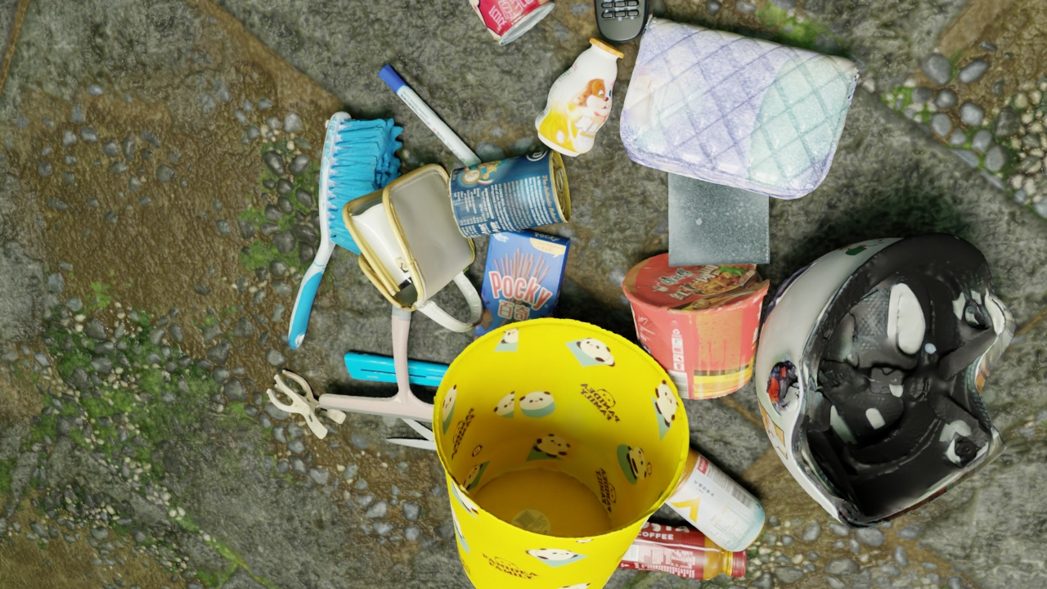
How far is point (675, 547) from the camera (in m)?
0.851
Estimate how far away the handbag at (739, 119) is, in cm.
68.9
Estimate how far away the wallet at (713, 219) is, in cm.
73.4
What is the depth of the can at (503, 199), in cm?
77.0
